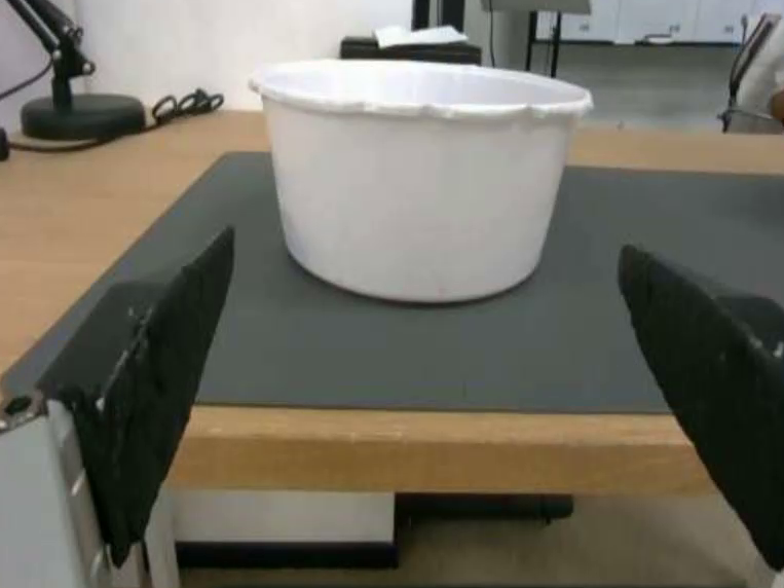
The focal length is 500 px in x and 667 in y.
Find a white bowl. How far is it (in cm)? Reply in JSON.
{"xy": [418, 169], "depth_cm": 27.1}
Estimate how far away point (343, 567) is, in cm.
112.3
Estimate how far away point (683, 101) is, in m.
3.040
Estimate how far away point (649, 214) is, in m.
0.489
